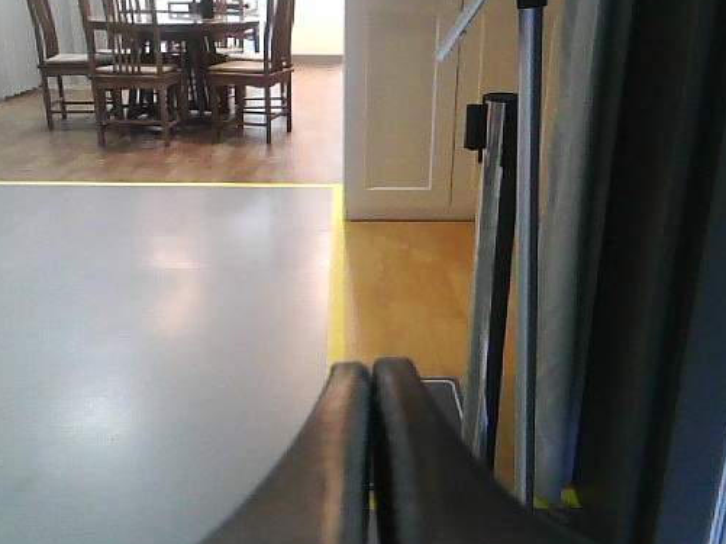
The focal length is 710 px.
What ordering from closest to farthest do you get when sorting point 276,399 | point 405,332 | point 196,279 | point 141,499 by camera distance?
point 141,499 < point 276,399 < point 405,332 < point 196,279

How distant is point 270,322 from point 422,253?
2.757 ft

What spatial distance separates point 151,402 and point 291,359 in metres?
0.412

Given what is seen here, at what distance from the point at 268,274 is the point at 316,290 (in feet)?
0.777

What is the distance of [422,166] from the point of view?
3294mm

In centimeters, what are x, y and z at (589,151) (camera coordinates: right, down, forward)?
(39.5, -21.0, 124.1)

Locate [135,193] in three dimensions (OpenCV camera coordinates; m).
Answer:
(-1.174, -0.406, 3.702)

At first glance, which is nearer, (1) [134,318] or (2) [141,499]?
(2) [141,499]

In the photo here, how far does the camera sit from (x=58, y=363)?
2094 mm

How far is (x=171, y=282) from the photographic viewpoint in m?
2.643

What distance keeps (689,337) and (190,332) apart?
196.2 centimetres

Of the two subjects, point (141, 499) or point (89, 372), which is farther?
point (89, 372)

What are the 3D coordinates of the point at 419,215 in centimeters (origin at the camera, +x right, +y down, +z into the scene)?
(26.8, -26.8, 337.8)

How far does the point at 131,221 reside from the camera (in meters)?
3.295

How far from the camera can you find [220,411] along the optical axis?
1.870 m

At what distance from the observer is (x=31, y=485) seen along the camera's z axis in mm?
1606

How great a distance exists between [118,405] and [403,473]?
6.374 feet

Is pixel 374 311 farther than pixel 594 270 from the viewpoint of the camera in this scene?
Yes

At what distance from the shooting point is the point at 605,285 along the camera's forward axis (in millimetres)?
1318

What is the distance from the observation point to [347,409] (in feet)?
0.323

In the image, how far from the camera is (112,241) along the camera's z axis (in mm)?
3042

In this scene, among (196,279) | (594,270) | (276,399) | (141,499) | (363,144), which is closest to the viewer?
(594,270)

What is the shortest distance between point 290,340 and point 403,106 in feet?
4.650
